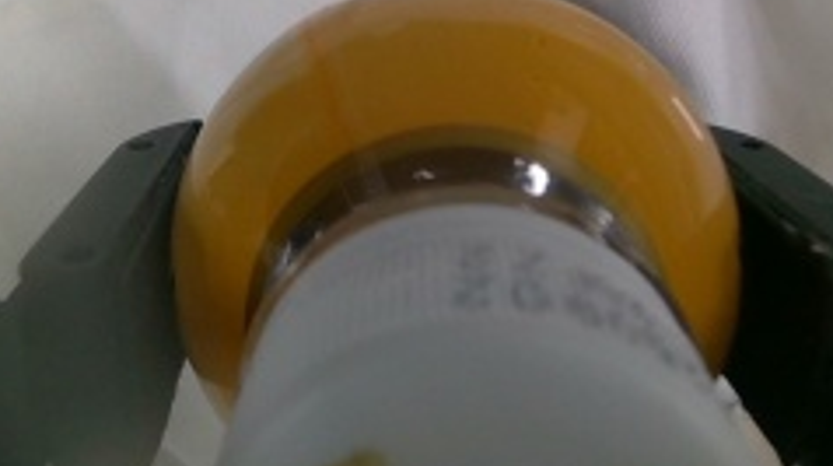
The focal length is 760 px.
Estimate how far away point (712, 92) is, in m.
0.12
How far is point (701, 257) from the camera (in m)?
0.08
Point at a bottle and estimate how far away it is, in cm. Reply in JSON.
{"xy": [456, 222], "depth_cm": 6.4}
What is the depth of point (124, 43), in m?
0.20
